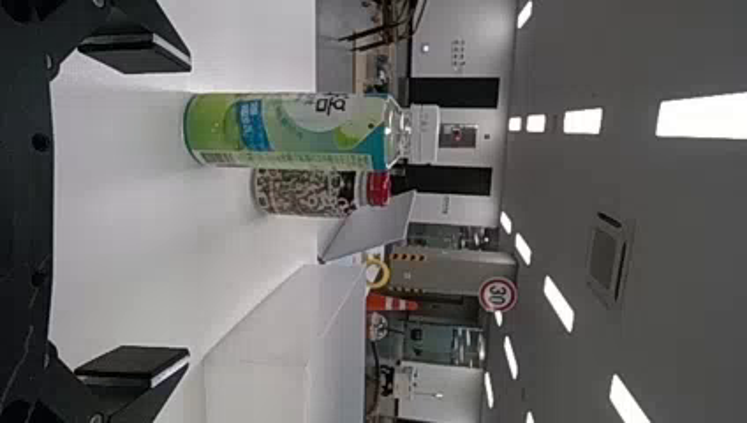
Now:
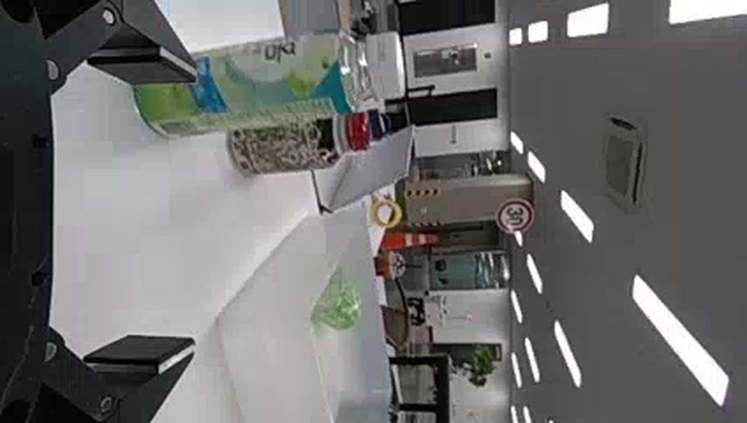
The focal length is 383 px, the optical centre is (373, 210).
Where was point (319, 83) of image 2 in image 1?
[362, 140]
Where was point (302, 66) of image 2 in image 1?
[349, 122]
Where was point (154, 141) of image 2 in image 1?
[189, 167]
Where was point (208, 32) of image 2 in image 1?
[255, 77]
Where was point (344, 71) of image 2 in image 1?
[387, 133]
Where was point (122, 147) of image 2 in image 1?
[161, 167]
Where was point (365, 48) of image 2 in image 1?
[409, 116]
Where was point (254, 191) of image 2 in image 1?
[266, 229]
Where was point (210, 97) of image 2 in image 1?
[256, 136]
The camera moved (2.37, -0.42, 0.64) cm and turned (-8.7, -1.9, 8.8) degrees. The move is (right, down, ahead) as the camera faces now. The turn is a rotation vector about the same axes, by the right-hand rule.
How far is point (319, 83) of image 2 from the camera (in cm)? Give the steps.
Same point in image 1: (362, 140)
Lens distortion: small
Corrected for the turn = (362, 140) rotated by (8.7, 1.9, -8.8) degrees = (359, 80)
Parallax in x = 359 - 319 = 40 px
Pixels from centre = 359 - 373 = -14 px
Depth = (focal length * move right - pixels from centre * move ahead) / parallax = (383 * 2.37 - (-14) * 0.64) / 40 = (907.71 - (-8.96)) / 40 = 916.67 / 40 = 22.9 cm
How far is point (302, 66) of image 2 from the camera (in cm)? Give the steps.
Same point in image 1: (349, 122)
Lens distortion: small
Corrected for the turn = (349, 122) rotated by (8.7, 1.9, -8.8) degrees = (342, 63)
Parallax in x = 342 - 302 = 40 px
Pixels from centre = 342 - 373 = -31 px
Depth = (focal length * move right - pixels from centre * move ahead) / parallax = (383 * 2.37 - (-31) * 0.64) / 40 = (907.71 - (-19.84)) / 40 = 927.55 / 40 = 23.2 cm
